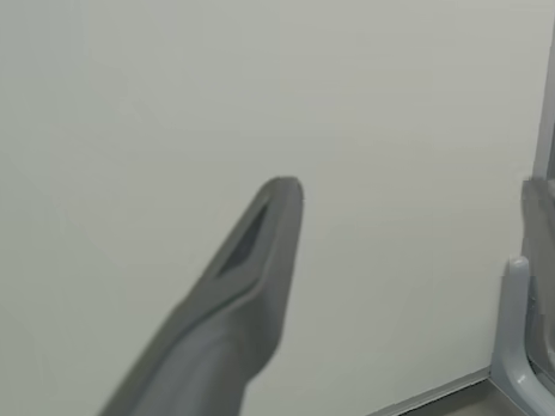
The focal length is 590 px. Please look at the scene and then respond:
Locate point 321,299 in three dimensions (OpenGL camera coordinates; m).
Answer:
(0.045, -0.092, -0.615)

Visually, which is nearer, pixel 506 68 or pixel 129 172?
pixel 129 172

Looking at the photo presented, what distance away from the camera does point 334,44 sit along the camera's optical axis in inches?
20.08

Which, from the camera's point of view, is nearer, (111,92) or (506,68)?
(111,92)

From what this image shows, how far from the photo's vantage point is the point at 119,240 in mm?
525

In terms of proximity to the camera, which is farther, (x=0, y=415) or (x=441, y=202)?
(x=441, y=202)

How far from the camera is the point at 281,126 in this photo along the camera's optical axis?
1.726ft

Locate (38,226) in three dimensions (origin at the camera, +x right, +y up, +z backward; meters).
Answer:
(-0.175, -0.012, -0.501)

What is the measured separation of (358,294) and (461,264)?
0.132 metres

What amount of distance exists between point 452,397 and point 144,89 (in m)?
0.613

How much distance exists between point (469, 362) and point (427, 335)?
0.318 feet

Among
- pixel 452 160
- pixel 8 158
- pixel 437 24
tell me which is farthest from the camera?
pixel 452 160

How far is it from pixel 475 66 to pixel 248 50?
9.12 inches

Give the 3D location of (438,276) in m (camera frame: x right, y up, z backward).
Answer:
(0.180, -0.080, -0.659)

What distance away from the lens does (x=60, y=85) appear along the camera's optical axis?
0.464 metres

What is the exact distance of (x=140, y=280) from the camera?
545 mm

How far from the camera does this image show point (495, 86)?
0.579 m

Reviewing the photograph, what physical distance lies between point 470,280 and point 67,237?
1.392 ft

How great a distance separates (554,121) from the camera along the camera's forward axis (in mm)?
627

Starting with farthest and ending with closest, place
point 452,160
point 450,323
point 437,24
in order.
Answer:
point 450,323, point 452,160, point 437,24

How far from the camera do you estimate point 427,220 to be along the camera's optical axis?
62.1cm

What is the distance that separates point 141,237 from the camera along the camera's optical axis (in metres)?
0.529

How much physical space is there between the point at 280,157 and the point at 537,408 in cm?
46.7
